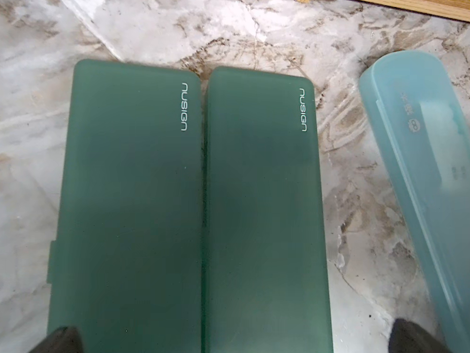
1. How far is the outer green case at <125, 249> laterally from where the fingertips are, in cm? Roughly is fine.
Left 5 centimeters.
2. Camera-to-outer green case at <125, 249> range, in cm? Roughly is fine.
15 centimeters.
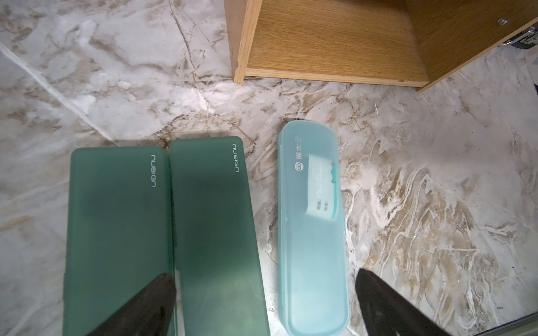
3. How far is the labelled light blue case at <312, 274> laterally from where the fingertips are, in cm? Roughly is fine.
Right 5 centimeters.
4. Camera-to-labelled light blue case at <312, 274> range, in cm? Roughly is fine.
19 centimeters.
